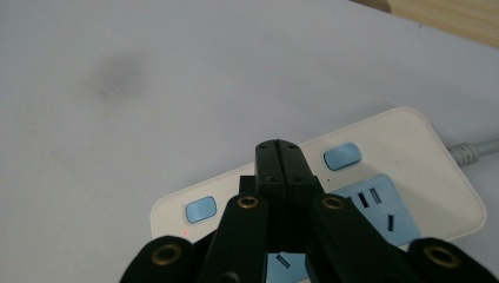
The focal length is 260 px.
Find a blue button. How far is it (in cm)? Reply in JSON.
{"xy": [201, 209], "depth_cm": 14.6}
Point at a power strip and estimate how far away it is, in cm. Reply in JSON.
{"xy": [390, 146], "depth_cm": 13.7}
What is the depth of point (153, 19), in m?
0.25
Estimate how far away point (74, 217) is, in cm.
19.4
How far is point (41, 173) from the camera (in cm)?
21.5
